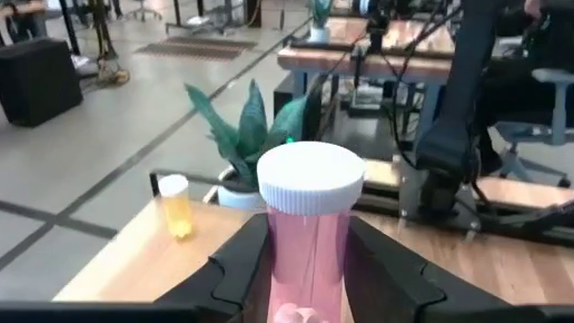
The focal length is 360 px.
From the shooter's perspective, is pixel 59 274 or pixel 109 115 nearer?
pixel 59 274

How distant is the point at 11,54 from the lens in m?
2.64

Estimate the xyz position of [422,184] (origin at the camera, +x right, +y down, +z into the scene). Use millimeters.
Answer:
(237, 40, 638)

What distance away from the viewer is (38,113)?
285.3 centimetres

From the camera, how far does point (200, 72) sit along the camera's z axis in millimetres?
4114

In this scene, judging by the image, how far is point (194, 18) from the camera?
5.78m

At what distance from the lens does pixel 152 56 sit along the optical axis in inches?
184.36

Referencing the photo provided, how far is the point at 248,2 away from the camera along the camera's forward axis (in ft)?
18.85

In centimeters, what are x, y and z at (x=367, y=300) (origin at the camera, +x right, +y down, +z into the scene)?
(1.8, 3.2, 8.2)

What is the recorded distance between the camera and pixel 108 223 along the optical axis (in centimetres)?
189.8

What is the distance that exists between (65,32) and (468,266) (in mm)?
5036

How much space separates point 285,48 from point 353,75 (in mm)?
363

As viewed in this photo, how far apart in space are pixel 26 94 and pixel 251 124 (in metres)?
2.99

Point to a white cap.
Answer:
(309, 178)

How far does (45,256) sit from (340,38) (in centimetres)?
176.9

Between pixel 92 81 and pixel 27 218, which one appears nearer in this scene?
pixel 27 218

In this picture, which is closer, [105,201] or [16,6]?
[105,201]

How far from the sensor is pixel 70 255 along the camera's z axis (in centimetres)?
169.1
